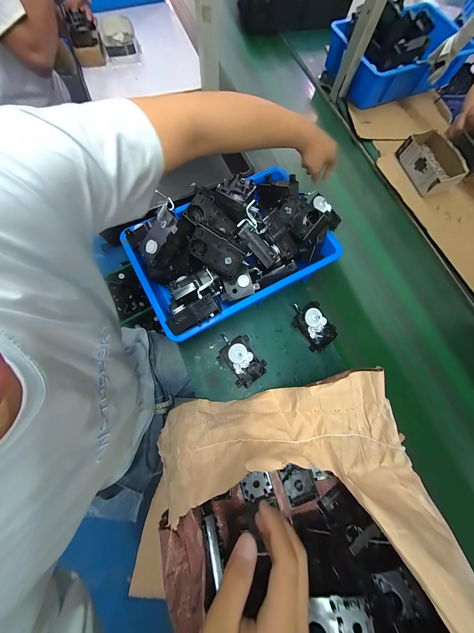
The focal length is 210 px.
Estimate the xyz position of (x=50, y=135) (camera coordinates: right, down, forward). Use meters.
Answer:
(-0.168, -0.162, 0.185)

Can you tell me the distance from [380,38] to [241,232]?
0.817 m

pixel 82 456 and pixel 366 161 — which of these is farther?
pixel 366 161

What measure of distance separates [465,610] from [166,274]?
2.184ft

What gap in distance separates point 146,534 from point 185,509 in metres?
0.881

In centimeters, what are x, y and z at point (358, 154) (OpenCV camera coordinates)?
(38.4, -51.1, 65.4)

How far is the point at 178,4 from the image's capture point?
86.2 centimetres

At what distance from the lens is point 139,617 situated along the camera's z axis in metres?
0.598

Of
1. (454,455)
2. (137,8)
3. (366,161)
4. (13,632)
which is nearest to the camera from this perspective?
(13,632)

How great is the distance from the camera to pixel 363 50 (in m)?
0.609

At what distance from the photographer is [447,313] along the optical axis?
0.557 m

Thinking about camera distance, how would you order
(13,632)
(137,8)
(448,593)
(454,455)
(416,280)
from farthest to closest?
1. (137,8)
2. (416,280)
3. (454,455)
4. (448,593)
5. (13,632)

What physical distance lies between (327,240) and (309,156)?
0.545ft

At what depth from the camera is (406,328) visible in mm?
542

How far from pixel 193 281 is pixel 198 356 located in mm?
174

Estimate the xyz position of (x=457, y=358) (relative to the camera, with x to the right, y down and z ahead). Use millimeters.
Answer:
(565, 108, 530)

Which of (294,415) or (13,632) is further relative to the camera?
(294,415)

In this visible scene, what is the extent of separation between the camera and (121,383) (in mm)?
345

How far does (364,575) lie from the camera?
34.0 centimetres

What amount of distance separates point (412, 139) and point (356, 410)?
2.638ft

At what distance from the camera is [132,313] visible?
1.067m

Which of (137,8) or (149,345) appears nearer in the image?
(149,345)

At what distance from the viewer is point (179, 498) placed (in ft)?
1.186
